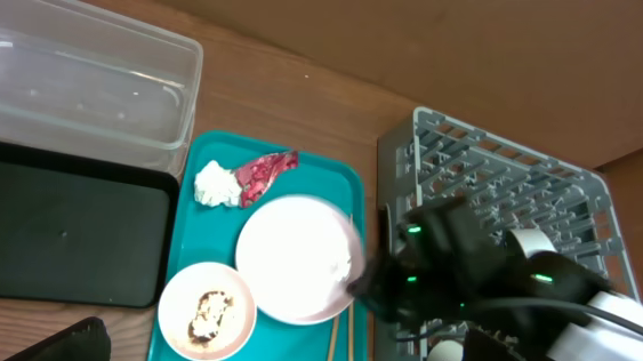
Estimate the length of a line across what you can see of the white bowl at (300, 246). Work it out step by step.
Physical size ≈ 19.7 cm
Edge pixels: (268, 202), (335, 315)
Size in the image = √((335 - 268)² + (315 - 202)²) = 131 px
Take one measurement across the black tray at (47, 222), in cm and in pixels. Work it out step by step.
Physical size ≈ 18.5 cm
Edge pixels: (42, 299), (53, 152)
Size in the image = √((53 - 42)² + (299 - 152)²) = 147 px
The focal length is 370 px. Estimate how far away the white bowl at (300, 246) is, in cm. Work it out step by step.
Distance = focal length × physical size / size in the image = 370 × 19.7 / 131 = 55.6 cm
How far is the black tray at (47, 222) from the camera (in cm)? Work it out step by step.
Distance = focal length × physical size / size in the image = 370 × 18.5 / 147 = 46.6 cm
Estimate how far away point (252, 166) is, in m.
0.56
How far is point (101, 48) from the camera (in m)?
0.55
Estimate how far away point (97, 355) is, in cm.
9.1
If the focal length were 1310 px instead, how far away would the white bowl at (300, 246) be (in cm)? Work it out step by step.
Distance = focal length × physical size / size in the image = 1310 × 19.7 / 131 = 197.0 cm
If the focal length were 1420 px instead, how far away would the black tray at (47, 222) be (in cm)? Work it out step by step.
Distance = focal length × physical size / size in the image = 1420 × 18.5 / 147 = 178.7 cm
